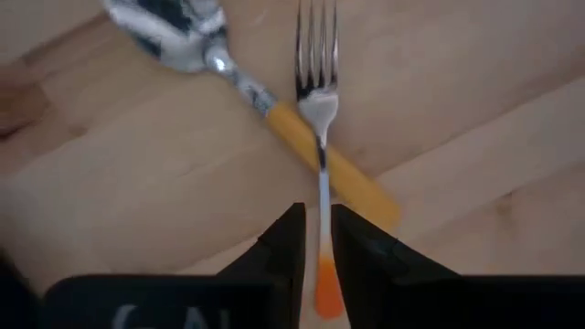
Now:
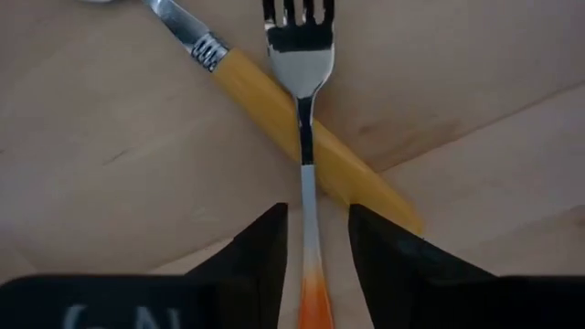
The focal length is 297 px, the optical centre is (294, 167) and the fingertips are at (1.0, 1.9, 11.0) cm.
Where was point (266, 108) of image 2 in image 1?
[300, 138]
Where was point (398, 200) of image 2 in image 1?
[386, 195]
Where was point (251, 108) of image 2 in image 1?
[290, 138]
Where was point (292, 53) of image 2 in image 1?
[311, 102]
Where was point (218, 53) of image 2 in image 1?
[269, 103]
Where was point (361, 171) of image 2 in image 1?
[359, 178]
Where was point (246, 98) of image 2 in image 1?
[287, 132]
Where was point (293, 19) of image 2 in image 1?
[312, 84]
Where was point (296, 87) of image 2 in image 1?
[314, 123]
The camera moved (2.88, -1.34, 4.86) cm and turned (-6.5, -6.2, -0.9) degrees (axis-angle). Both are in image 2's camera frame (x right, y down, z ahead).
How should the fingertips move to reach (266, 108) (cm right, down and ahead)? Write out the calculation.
In image 1: (300, 138)
Lens distortion: small
Without the rotation = (300, 138) rotated by (6.5, 6.2, 0.9) degrees = (334, 103)
Disparity in x = 334 - 266 = 68 px
Pixels from centre = 334 - 294 = 40 px
Depth = (focal length * move right - pixels from centre * move ahead) / disparity = (297 * 2.88 - 40 * 4.86) / 68 = (855.36 - 194.4) / 68 = 660.96 / 68 = 9.7 cm
Right of the camera = (x - centre x) * depth / focal length = (266 - 294) * 9.7 / 297 = -0.9 cm
Down from the camera = (y - centre y) * depth / focal length = (108 - 167) * 9.7 / 297 = -1.9 cm
From the fingertips = (right, down, depth) - fingertips = (-0.9, -1.9, 9.7) - (1.0, 1.9, 11.0) = (-1.9, -3.8, -1.3) cm
Between the fingers? no
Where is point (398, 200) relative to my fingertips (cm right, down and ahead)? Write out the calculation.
In image 1: (386, 195)
Lens distortion: small
Without the rotation = (386, 195) rotated by (6.5, 6.2, 0.9) degrees = (422, 163)
Disparity in y = 163 - 200 = -37 px
Pixels from centre = 163 - 167 = -4 px
Depth = (focal length * move down - pixels from centre * move ahead) / disparity = (297 * (-1.34) - (-4) * 4.86) / (-37) = (-397.98 - (-19.44)) / (-37) = -378.54 / (-37) = 10.2 cm
Right of the camera = (x - centre x) * depth / focal length = (398 - 294) * 10.2 / 297 = 3.6 cm
Down from the camera = (y - centre y) * depth / focal length = (200 - 167) * 10.2 / 297 = 1.1 cm
From the fingertips = (right, down, depth) - fingertips = (3.6, 1.1, 10.2) - (1.0, 1.9, 11.0) = (2.6, -0.8, -0.8) cm
Between the fingers? maybe
